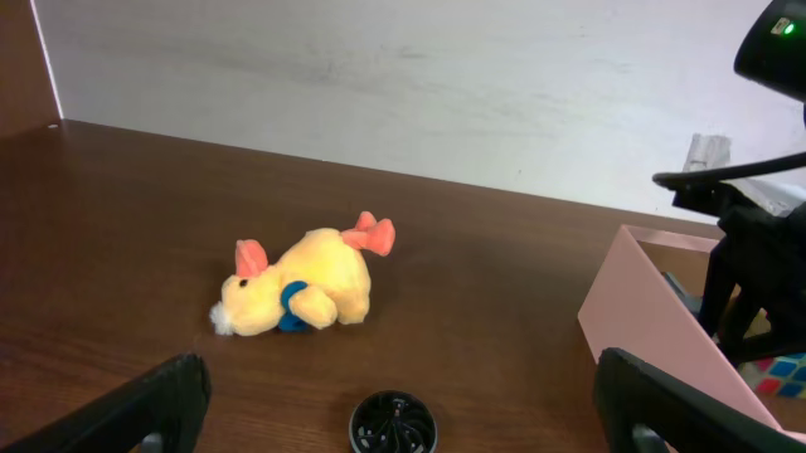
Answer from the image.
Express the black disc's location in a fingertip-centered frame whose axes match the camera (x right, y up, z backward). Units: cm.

(-0.6, -8.0, -13.6)

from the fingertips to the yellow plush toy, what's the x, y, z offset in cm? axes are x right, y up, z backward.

(-7.4, -1.4, -19.6)

